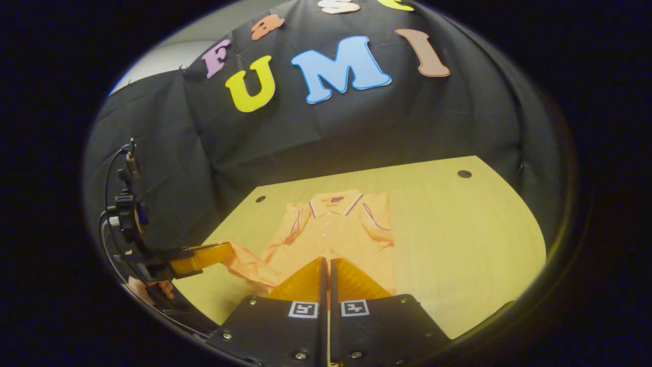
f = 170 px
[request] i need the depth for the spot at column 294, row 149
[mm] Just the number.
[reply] 693
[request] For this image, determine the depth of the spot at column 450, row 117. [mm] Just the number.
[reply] 445
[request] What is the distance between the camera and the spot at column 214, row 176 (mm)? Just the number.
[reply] 883
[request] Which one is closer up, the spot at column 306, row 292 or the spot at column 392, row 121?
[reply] spot at column 306, row 292
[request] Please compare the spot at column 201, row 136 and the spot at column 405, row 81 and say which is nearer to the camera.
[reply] spot at column 405, row 81
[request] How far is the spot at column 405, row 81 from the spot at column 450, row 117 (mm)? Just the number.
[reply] 236
